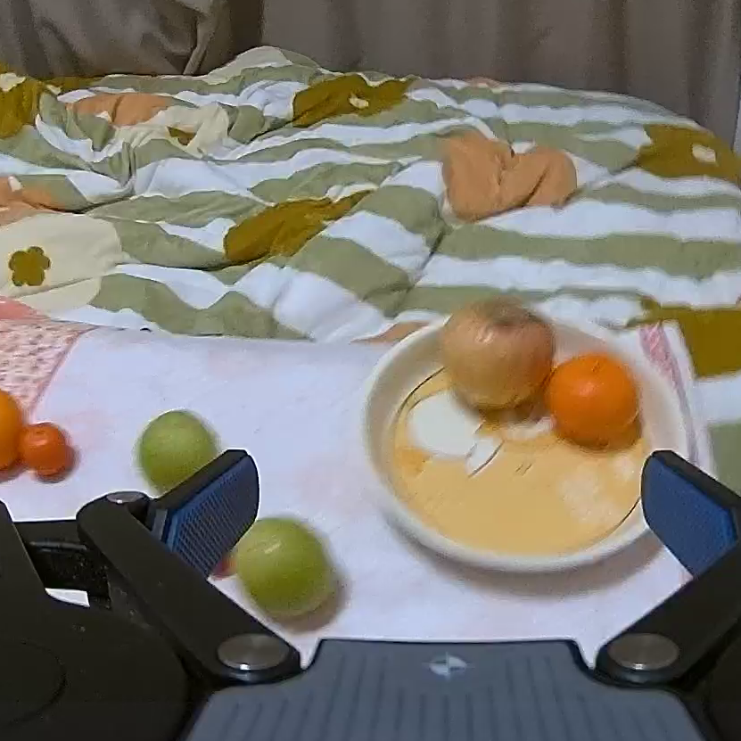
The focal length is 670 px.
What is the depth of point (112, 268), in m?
0.85
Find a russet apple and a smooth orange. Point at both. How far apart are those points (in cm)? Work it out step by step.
Russet apple: pixel (496, 355), depth ≈ 39.8 cm
Smooth orange: pixel (592, 399), depth ≈ 39.3 cm
Offset in the image plane ≈ 6.4 cm
Depth offset = 39.8 - 39.3 = 0.5 cm
Straight-line distance = √(offset in the image plane² + depth offset²) = √(6.4² + 0.5²) = 6.4 cm
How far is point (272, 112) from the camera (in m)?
1.19
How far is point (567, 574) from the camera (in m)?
0.35
